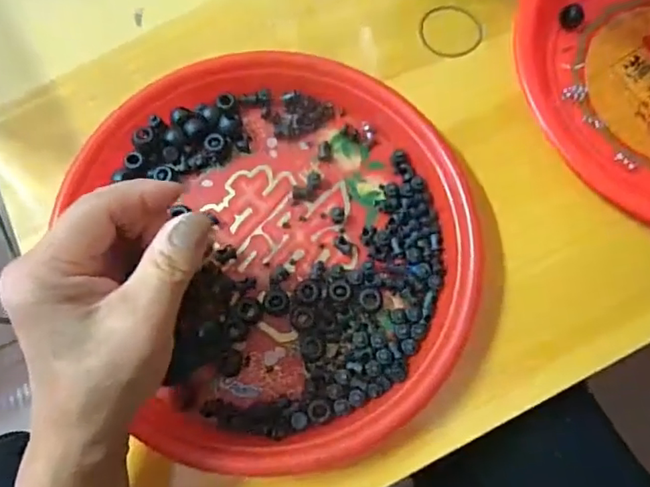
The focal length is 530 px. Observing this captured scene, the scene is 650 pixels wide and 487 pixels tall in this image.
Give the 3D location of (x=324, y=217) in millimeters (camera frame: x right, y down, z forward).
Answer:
(-1, -16, 326)

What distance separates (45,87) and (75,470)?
25.8cm

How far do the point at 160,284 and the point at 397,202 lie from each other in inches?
6.36

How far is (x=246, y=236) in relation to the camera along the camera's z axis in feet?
1.054

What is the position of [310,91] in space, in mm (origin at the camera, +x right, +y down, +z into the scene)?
(-10, -100, 345)

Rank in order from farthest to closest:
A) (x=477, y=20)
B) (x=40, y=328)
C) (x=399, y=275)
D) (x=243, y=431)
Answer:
(x=477, y=20) > (x=399, y=275) > (x=243, y=431) > (x=40, y=328)

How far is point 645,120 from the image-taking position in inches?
13.94

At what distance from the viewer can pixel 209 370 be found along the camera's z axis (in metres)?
0.293

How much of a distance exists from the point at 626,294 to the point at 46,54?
412mm

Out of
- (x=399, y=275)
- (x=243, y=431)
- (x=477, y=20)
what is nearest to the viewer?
(x=243, y=431)

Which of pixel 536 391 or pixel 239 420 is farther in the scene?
pixel 536 391

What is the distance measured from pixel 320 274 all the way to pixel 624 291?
7.17 inches

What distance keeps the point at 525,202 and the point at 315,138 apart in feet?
0.469

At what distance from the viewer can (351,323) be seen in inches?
11.96

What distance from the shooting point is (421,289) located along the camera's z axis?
31.3 cm

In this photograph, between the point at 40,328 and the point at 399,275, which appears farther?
the point at 399,275

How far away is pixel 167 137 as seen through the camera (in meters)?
0.323

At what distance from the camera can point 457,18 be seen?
0.375 m

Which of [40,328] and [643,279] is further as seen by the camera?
[643,279]

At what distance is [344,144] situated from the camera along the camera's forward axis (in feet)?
1.113

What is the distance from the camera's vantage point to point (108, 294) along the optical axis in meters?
0.211

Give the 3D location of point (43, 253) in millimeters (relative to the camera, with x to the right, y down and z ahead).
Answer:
(-108, 4, 200)

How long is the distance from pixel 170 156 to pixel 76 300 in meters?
0.134
